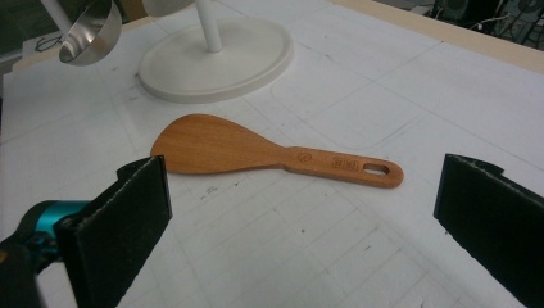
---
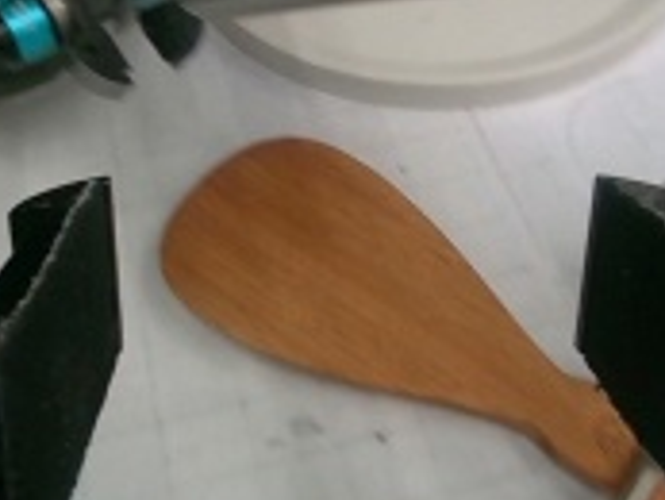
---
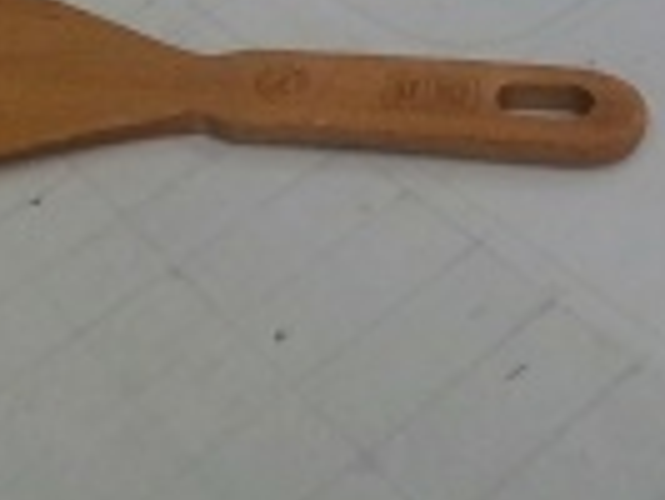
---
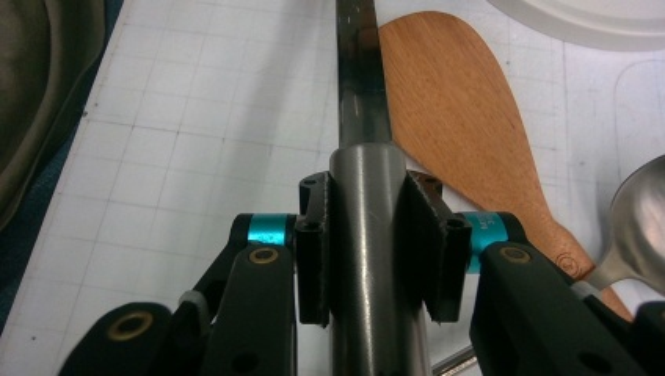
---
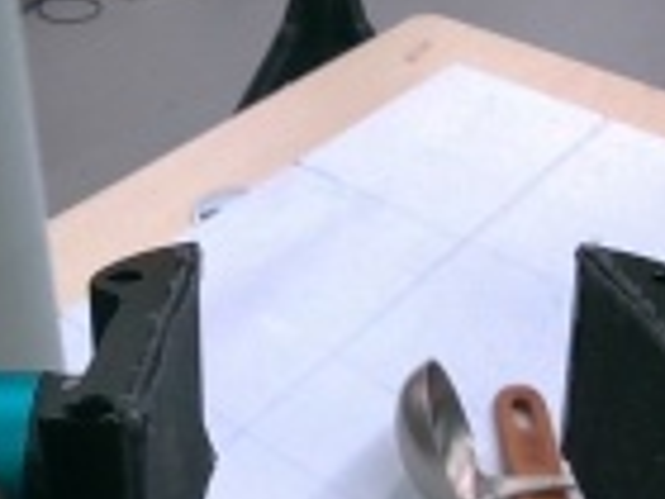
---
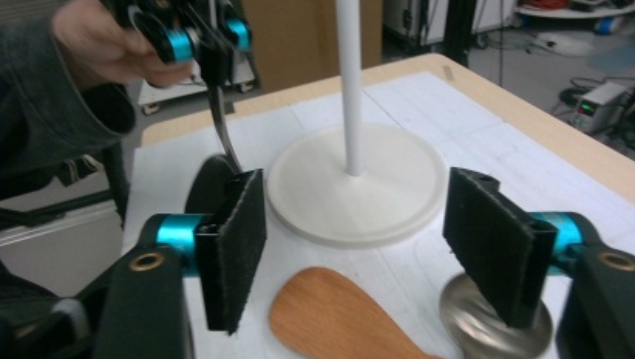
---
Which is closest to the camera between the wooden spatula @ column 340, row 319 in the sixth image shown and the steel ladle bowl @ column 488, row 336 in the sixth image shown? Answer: The steel ladle bowl is in front.
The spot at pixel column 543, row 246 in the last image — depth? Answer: The camera is 6.7 centimetres from the spot at pixel column 543, row 246 in the last image.
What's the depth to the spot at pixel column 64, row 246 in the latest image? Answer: I'd say 126.4 centimetres.
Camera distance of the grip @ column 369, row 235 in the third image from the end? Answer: Approximately 8.6 centimetres.
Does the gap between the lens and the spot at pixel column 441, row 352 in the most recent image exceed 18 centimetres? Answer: yes
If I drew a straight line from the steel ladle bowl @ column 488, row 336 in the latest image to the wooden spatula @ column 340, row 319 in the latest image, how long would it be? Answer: Looks like 10.8 centimetres.
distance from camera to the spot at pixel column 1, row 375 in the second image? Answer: Close to 6.8 centimetres.
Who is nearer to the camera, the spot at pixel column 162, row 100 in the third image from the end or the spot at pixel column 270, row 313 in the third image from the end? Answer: the spot at pixel column 270, row 313 in the third image from the end
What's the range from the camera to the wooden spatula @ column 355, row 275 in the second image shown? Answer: About 25.5 centimetres.
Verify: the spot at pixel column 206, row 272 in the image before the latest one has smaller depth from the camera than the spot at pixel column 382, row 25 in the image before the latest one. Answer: yes
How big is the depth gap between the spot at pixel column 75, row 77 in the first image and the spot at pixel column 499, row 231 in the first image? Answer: by 32.6 centimetres
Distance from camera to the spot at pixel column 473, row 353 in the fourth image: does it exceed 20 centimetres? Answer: no
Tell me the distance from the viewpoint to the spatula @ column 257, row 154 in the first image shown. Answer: Maybe 24.3 centimetres.
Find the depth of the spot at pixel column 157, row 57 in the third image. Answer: It's about 25.4 centimetres away.
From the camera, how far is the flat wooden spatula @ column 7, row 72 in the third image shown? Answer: Estimated at 25.8 centimetres.
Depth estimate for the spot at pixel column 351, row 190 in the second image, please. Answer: 27.1 centimetres or so.
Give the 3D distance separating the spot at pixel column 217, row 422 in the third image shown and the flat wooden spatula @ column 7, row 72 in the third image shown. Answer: That's roughly 11.1 centimetres.
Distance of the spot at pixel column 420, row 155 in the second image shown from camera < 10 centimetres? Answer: no
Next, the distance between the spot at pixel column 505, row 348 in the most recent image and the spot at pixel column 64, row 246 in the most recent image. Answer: About 150.7 centimetres, straight-line.
